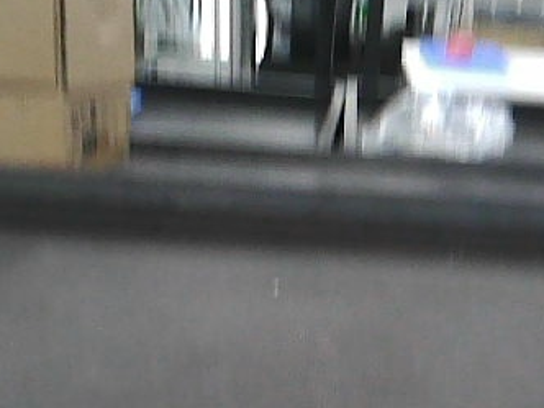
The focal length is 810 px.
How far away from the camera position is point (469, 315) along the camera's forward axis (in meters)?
0.769

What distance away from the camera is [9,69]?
909 mm

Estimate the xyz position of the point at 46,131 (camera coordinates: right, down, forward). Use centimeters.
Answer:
(-24.3, -7.8, 93.1)

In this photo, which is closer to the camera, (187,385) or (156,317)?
(187,385)

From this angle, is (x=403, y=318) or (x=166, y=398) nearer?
(x=166, y=398)

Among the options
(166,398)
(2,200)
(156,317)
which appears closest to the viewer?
(166,398)

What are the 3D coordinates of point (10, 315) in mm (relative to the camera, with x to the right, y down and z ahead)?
(-234, 102, 765)

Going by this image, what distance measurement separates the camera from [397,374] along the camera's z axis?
0.676 metres

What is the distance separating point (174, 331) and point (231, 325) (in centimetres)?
5.1

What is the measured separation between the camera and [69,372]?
0.678 m

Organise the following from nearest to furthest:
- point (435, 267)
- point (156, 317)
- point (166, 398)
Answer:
point (166, 398), point (156, 317), point (435, 267)

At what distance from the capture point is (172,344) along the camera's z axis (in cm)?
71.9

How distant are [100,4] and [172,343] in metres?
0.447

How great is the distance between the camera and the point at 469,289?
823 millimetres

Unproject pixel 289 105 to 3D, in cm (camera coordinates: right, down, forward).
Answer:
(3.5, -19.3, 161.3)

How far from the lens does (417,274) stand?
2.800ft

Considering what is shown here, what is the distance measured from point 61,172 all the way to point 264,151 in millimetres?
313

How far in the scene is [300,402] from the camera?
0.640 metres

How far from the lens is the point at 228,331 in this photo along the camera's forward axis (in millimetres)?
740

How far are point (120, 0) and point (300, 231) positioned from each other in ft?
1.176

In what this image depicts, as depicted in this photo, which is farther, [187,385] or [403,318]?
[403,318]

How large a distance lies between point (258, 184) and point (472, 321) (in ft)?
1.003

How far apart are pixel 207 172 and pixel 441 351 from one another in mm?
362
